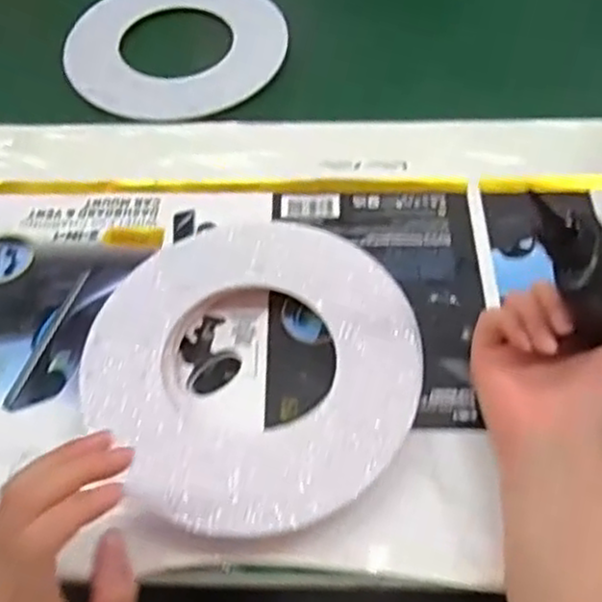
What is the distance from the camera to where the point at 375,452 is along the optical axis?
16.35 inches

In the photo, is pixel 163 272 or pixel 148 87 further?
pixel 148 87

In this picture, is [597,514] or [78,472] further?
[597,514]

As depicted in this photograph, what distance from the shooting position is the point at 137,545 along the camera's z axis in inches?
15.51

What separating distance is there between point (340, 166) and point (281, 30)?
0.552 ft

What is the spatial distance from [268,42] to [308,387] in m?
0.330

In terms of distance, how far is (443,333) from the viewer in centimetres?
48.0

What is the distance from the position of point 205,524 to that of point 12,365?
0.552ft

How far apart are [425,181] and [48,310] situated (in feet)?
0.933

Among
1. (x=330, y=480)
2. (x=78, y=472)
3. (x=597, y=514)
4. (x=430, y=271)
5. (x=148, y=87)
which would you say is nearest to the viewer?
(x=78, y=472)

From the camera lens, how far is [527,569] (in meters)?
0.383

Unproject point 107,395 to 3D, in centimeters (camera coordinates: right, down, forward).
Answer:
(-11.0, 5.3, 42.5)

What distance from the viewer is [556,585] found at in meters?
0.373

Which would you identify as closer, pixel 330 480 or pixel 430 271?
pixel 330 480

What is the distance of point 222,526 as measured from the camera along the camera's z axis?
15.81 inches

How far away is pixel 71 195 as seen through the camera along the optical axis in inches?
21.41

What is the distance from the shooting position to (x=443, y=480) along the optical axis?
17.01 inches

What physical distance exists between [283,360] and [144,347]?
0.087 metres

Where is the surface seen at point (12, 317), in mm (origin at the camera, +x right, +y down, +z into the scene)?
(-192, 10, 492)

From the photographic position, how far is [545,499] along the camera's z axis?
0.381 m

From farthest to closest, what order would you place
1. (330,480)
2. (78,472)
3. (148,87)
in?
(148,87) > (330,480) > (78,472)

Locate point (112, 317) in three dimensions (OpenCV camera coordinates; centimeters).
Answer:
(-11.6, 1.0, 45.6)

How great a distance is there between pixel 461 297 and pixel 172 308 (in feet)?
0.619
